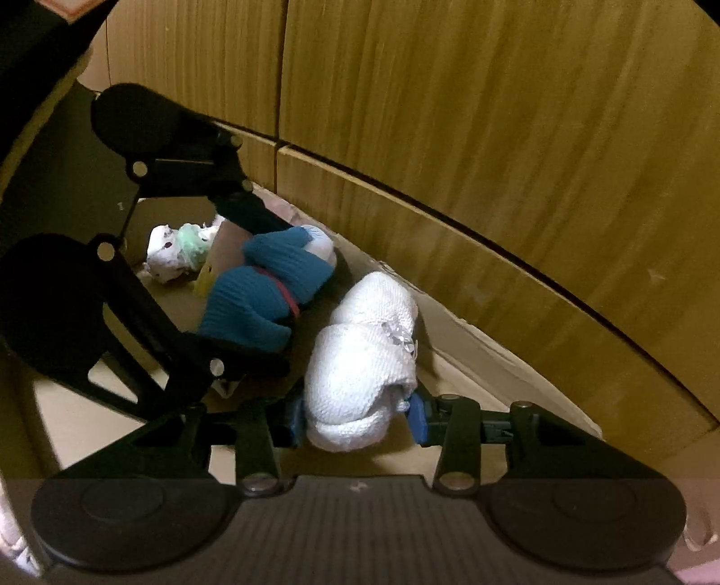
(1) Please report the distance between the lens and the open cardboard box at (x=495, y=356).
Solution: Somewhere near 18.9 cm.
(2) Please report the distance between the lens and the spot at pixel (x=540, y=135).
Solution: Somewhere near 11.8 cm.
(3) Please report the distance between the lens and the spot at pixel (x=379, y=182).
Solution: Somewhere near 18.6 cm.
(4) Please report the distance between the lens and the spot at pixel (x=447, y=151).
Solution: Somewhere near 15.0 cm.
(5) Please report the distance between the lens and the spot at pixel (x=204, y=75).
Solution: Somewhere near 20.6 cm.
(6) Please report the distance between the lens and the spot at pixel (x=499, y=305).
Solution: Somewhere near 18.6 cm.
